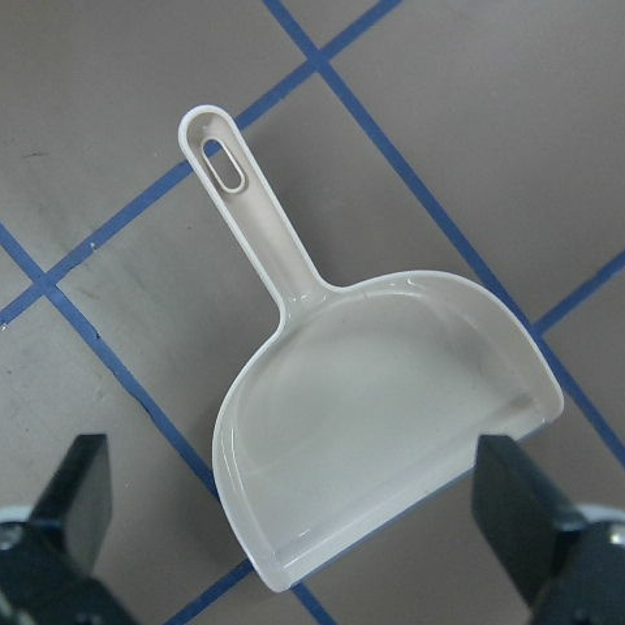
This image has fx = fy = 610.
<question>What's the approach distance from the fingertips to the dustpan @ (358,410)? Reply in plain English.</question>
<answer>9.8 in from the fingertips.</answer>
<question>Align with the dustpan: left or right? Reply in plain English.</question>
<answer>Pretty sure it's right.</answer>
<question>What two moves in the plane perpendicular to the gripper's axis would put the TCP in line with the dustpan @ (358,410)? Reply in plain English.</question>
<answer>Go 2.3 in to the right and 3.3 in down.</answer>
